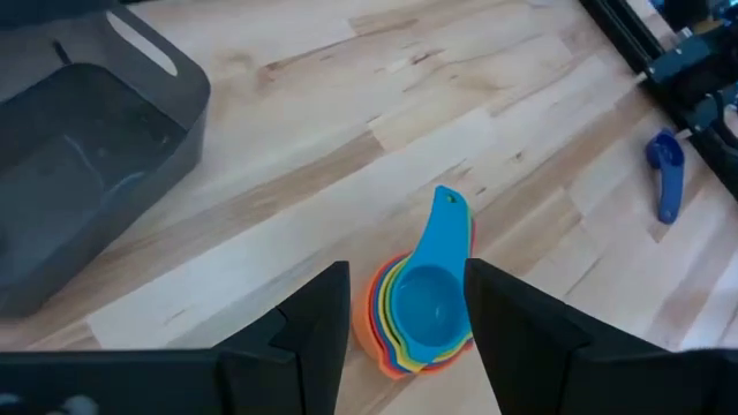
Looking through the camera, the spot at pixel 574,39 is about 61.6 centimetres away.
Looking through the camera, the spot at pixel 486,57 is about 49.8 centimetres away.
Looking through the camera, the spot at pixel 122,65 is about 27.6 centimetres away.
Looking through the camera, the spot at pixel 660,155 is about 53.3 centimetres away.
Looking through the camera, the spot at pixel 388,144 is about 38.5 centimetres away.
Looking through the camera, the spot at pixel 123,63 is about 27.6 centimetres away.
